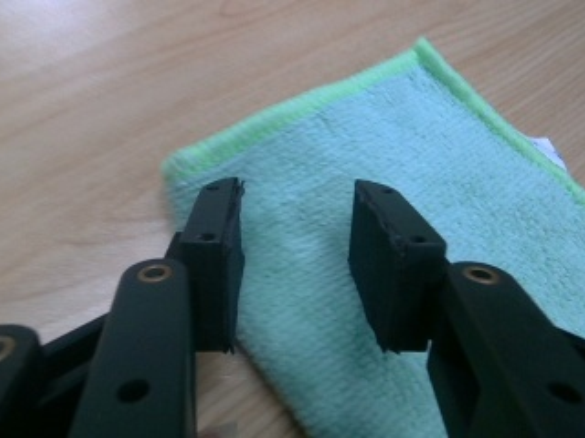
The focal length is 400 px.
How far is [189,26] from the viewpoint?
0.143 m

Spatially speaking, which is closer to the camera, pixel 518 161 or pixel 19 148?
pixel 19 148

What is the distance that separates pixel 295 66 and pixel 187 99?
4.3cm

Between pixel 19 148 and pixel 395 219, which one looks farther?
pixel 19 148

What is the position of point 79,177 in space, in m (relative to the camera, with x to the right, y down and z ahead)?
(-0.061, -0.012, 0.109)

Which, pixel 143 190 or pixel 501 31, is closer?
pixel 143 190

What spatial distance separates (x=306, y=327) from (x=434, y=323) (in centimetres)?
3.0

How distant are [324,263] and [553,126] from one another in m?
0.126

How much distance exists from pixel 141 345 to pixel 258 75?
0.111 m

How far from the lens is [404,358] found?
9.5 cm

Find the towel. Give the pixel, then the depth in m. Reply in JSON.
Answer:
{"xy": [430, 172], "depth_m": 0.124}

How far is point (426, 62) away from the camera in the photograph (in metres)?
0.155

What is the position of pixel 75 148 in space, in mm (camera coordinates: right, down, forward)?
(-64, -21, 113)

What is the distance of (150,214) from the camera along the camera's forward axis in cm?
11.0

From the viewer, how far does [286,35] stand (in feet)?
0.499

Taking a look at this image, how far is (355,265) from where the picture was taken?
0.097 meters

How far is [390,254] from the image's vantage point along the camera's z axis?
7.6 cm

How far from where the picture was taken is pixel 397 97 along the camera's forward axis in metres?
0.140
